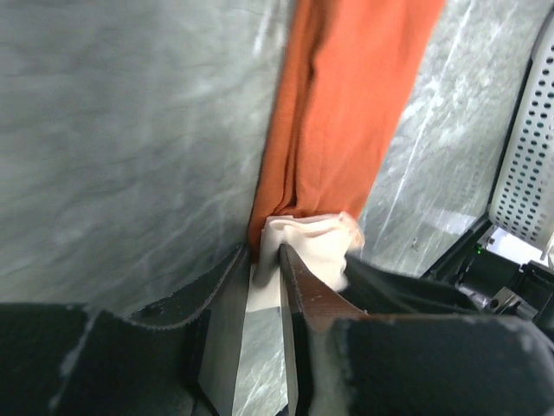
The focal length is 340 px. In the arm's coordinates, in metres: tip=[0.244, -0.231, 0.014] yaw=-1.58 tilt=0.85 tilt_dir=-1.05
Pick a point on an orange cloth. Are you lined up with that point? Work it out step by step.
Orange cloth: at (355, 52)
Where the gripper would land if lowered vertically: (262, 250)
Gap right in the picture: about 0.046 m
Gap up in the picture: about 0.078 m
Picture right, in the arm's axes = (cos(yaw), sin(yaw)) = (cos(-1.58), sin(-1.58)) = (-0.009, -1.000)
Picture up, in the arm's axes = (-sin(yaw), cos(yaw)) = (1.000, -0.009)
Move = gap right * picture right + gap up * picture up = 0.046 * (-0.009, -1.000) + 0.078 * (1.000, -0.009) = (0.078, -0.047) m
New position = tip + move = (0.244, -0.231) + (0.078, -0.047) = (0.322, -0.278) m
Length of the move = sqrt(0.078^2 + (-0.047)^2) = 0.091 m
Lined up (within 0.02 m)? 0.091 >= 0.02, so no
